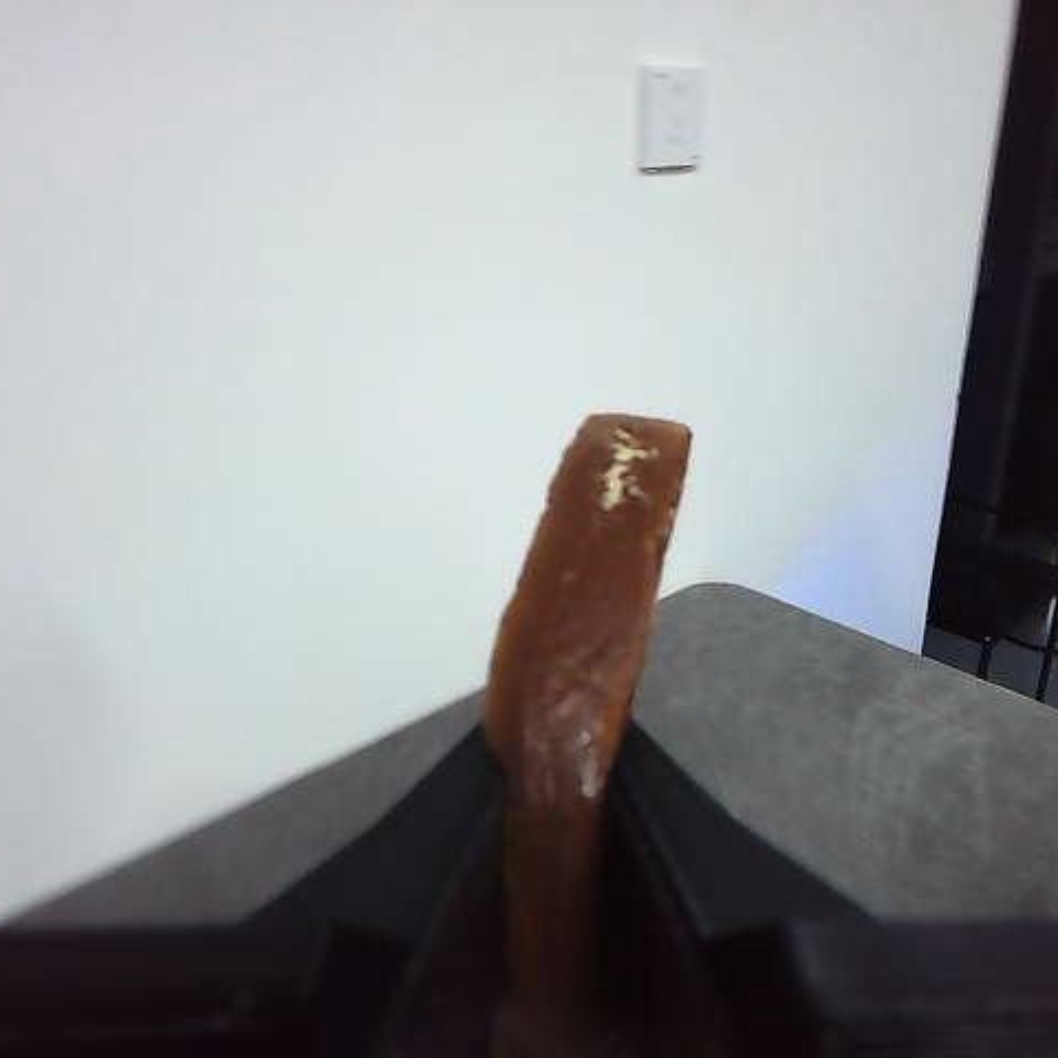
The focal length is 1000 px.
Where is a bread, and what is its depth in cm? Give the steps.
Location: (594, 554)
Opposite edges: (485, 725), (620, 744)
Size in the image = √((620 - 485)² + (744 - 725)²) = 136 px
True size ≈ 1.5 cm
Depth = focal length × true size / size in the image = 1000 × 1.5 / 136 = 11.0 cm
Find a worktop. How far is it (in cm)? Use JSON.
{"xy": [891, 752], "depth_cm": 89.3}
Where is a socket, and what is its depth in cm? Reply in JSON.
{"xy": [671, 113], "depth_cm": 94.6}
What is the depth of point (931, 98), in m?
1.267
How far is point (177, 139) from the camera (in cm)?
63.6
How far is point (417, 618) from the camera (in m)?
0.908
